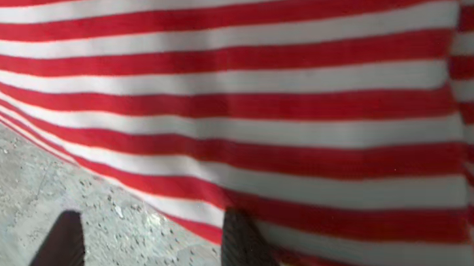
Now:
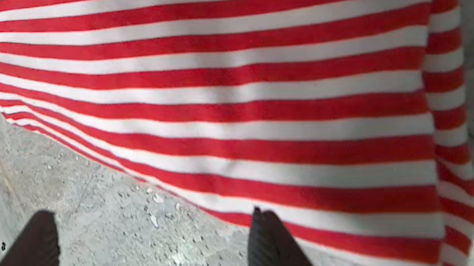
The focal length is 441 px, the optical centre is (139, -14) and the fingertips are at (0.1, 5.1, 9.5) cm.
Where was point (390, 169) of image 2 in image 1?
[405, 185]
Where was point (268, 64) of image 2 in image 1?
[249, 49]
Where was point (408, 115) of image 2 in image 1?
[430, 116]
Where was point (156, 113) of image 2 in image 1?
[116, 106]
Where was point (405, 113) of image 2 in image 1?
[426, 114]
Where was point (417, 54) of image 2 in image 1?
[444, 37]
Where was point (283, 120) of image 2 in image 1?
[266, 120]
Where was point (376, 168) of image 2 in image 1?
[387, 184]
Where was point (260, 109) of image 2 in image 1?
[237, 105]
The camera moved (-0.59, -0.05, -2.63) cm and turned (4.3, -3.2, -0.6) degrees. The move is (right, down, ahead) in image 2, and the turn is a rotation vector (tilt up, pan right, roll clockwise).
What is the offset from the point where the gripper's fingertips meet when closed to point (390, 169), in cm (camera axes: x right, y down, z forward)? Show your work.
In image 1: (405, 185)
Lens distortion: small
Without the rotation = (405, 185) rotated by (-4.3, 3.2, 0.6) degrees = (449, 238)
Parallax in y = 238 - 169 = 69 px
Pixels from centre = 238 - (-14) = 252 px
Depth = (focal length × move down - pixels from centre × move ahead) / parallax = (441 × (-0.05) - 252 × (-2.63)) / 69 = (-22.05 - (-662.76)) / 69 = 640.71 / 69 = 9.3 cm
Right of the camera ≈ 5.3 cm
Down from the camera ≈ 3.6 cm
Offset = (right, down, depth) - fingertips = (5.3, 3.6, 9.3) - (0.1, 5.1, 9.5) = (5.2, -1.5, -0.2) cm
Between the fingers? no
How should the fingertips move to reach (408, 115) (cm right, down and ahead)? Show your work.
In image 1: (430, 116)
Lens distortion: small
Without the rotation = (430, 116) rotated by (-4.3, 3.2, 0.6) degrees = (474, 162)
Parallax in x = 474 - 408 = 66 px
Pixels from centre = 474 - 139 = 335 px
Depth = (focal length × move right - pixels from centre × move ahead) / parallax = (441 × (-0.59) - 335 × (-2.63)) / 66 = (-260.19 - (-881.05)) / 66 = 620.86 / 66 = 9.4 cm
Right of the camera ≈ 5.8 cm
Down from the camera ≈ 2.6 cm
Offset = (right, down, depth) - fingertips = (5.8, 2.6, 9.4) - (0.1, 5.1, 9.5) = (5.7, -2.5, -0.1) cm
Between the fingers? no
